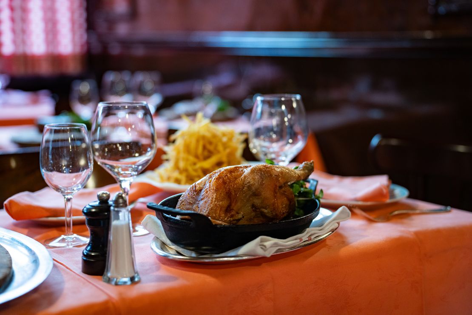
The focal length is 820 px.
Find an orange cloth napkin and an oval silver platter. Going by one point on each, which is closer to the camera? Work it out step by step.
Orange cloth napkin: at (55, 201), depth: about 150.1 cm
Oval silver platter: at (234, 259), depth: about 117.6 cm
Compare the depths: 117.6 < 150.1
Closer to the camera: oval silver platter
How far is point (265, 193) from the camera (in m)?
1.223
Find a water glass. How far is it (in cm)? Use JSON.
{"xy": [66, 170], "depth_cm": 129.3}
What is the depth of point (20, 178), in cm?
187.9
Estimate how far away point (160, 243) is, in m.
1.245
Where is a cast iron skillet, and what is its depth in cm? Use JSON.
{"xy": [221, 233], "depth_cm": 117.9}
